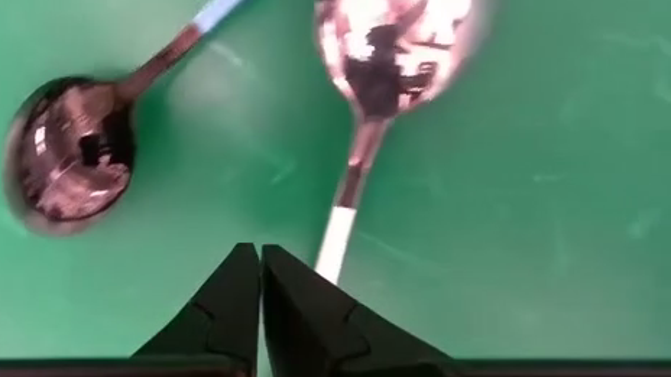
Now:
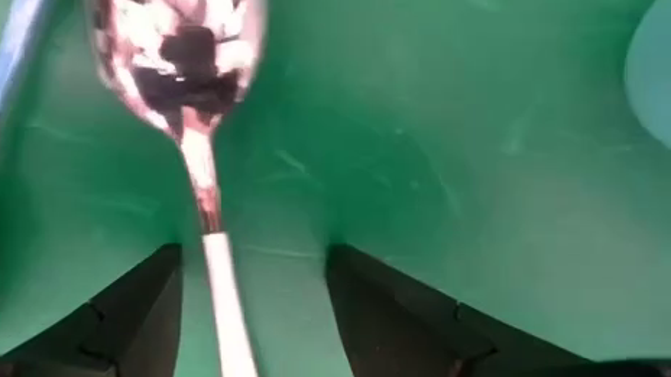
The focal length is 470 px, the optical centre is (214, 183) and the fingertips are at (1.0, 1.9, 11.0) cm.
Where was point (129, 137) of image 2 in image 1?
[308, 99]
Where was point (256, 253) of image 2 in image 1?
[365, 241]
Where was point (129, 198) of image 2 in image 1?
[275, 149]
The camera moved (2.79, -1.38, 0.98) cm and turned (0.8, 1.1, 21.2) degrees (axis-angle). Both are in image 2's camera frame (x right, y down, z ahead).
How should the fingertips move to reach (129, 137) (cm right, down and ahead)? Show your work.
Same point in image 1: (308, 99)
Lens distortion: small
Corrected for the turn = (308, 99) rotated by (-0.8, -1.1, -21.2) degrees = (263, 79)
Shift in x = 263 − 129 = 134 px
Pixels from centre = 263 − 214 = 49 px
Depth = (focal length × move right − pixels from centre × move ahead) / shift = (470 × 2.79 − 49 × 0.98) / 134 = (1311.3 − 48.02) / 134 = 1263.28 / 134 = 9.4 cm
Right of the camera = (x − centre x) × depth / focal length = (129 − 214) × 9.4 / 470 = -1.7 cm
Down from the camera = (y − centre y) × depth / focal length = (137 − 183) × 9.4 / 470 = -0.9 cm
Offset = (right, down, depth) − fingertips = (-1.7, -0.9, 9.4) − (1.0, 1.9, 11.0) = (-2.7, -2.8, -1.6) cm
Would the fingertips close on that exact spot? no
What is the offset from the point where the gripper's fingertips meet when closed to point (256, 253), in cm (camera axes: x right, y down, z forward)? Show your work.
Same point in image 1: (365, 241)
Lens distortion: small
Corrected for the turn = (365, 241) rotated by (-0.8, -1.1, -21.2) degrees = (367, 191)
Shift in x = 367 − 256 = 111 px
Pixels from centre = 367 − 214 = 153 px
Depth = (focal length × move right − pixels from centre × move ahead) / shift = (470 × 2.79 − 153 × 0.98) / 111 = (1311.3 − 149.94) / 111 = 1161.36 / 111 = 10.5 cm
Right of the camera = (x − centre x) × depth / focal length = (256 − 214) × 10.5 / 470 = 0.9 cm
Down from the camera = (y − centre y) × depth / focal length = (253 − 183) × 10.5 / 470 = 1.6 cm
Offset = (right, down, depth) − fingertips = (0.9, 1.6, 10.5) − (1.0, 1.9, 11.0) = (-0.1, -0.3, -0.5) cm
Would the fingertips close on that exact spot? yes
